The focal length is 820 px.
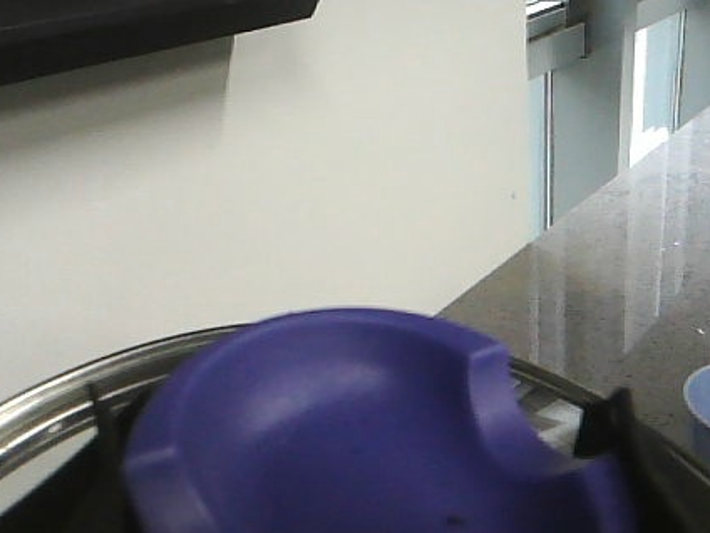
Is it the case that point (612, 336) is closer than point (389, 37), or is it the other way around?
point (389, 37)

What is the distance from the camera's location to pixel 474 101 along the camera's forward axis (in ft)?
2.418

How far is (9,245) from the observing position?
0.418m

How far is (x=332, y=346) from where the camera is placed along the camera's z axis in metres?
0.110

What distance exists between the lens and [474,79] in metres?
0.729

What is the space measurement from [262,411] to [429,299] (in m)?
0.651

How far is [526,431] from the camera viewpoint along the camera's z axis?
0.103 m

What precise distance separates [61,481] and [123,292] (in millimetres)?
404

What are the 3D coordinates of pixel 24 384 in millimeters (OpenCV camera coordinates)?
(-172, 61, 444)

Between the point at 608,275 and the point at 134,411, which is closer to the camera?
the point at 134,411

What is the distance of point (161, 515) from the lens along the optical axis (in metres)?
0.085

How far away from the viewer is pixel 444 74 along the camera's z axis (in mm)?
688

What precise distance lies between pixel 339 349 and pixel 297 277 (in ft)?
1.588

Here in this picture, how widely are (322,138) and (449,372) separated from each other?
489 millimetres

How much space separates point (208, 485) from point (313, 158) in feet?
1.627

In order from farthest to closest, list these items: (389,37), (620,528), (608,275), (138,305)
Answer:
(608,275) > (389,37) > (138,305) > (620,528)

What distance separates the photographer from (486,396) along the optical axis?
0.340 ft

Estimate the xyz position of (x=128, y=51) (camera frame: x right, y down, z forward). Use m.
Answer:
(-0.103, -0.098, 0.376)

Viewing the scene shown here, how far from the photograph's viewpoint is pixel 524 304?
2.493 ft

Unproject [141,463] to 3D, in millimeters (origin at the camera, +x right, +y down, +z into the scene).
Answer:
(-22, 20, 89)

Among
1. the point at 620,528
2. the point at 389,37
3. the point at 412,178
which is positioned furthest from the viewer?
the point at 412,178

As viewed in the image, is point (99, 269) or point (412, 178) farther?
point (412, 178)

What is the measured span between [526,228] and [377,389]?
79.5 centimetres
